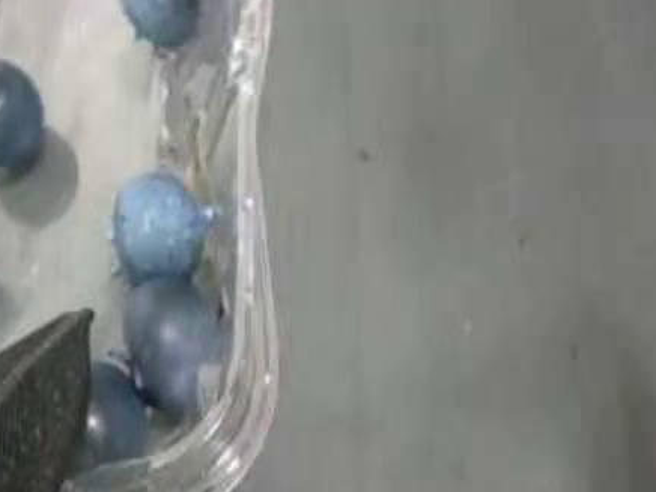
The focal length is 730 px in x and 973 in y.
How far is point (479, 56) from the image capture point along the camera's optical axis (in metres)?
0.186

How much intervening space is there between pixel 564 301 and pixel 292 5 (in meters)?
0.097

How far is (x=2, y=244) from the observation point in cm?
17.1

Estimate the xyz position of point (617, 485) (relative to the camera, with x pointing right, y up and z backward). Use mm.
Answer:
(53, -33, -130)

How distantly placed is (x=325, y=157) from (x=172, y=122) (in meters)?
0.041

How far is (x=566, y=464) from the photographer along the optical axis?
133 mm

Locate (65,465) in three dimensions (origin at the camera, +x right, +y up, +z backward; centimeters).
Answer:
(-4.0, -2.5, -11.0)

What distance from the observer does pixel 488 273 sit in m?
0.154

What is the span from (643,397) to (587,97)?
2.45 inches

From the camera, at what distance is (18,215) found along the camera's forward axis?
0.174m

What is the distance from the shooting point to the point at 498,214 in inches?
6.35

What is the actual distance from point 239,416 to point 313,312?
0.023 meters

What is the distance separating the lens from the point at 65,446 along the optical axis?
11.0cm

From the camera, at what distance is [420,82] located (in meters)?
0.183

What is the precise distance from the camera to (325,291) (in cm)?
15.5

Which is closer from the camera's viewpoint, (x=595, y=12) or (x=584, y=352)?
(x=584, y=352)

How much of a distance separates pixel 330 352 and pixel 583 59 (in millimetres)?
88

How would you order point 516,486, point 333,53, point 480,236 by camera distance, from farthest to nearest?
point 333,53 > point 480,236 > point 516,486

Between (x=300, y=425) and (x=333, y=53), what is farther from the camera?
(x=333, y=53)

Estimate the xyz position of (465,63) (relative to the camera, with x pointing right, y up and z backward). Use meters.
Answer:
(0.034, 0.034, -0.185)

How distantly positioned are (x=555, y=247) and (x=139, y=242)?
0.089 metres

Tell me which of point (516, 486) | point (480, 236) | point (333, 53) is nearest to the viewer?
point (516, 486)
